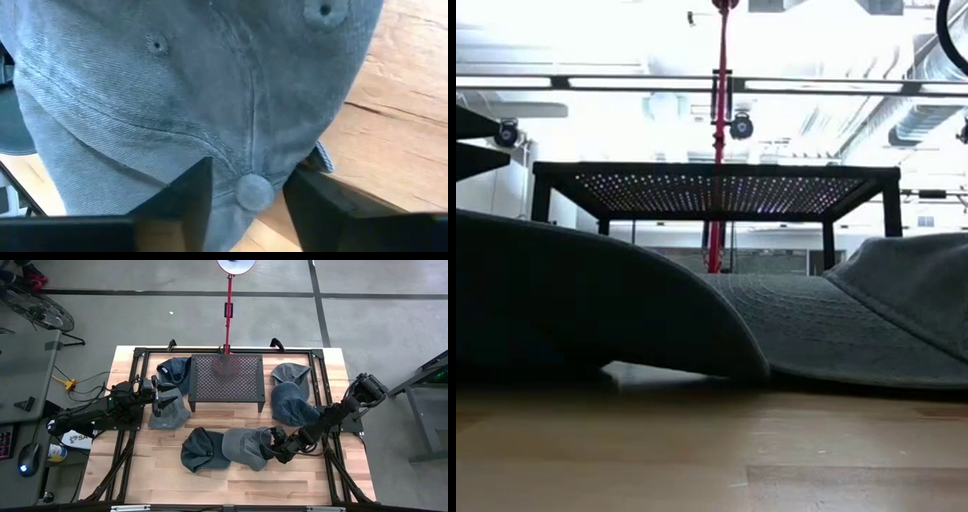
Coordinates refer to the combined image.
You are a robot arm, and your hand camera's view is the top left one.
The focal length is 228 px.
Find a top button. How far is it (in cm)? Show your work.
Position in the image: (253, 192)
Edges: (237, 186), (273, 201)
Size in pixels = √((273 - 237)² + (201 - 186)²) = 39 px
Real size ≈ 1.7 cm
Depth = focal length · real size / size in pixels = 228 · 1.7 / 39 = 9.9 cm
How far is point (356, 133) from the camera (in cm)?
9.2
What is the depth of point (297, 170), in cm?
8.7
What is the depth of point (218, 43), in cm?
8.5
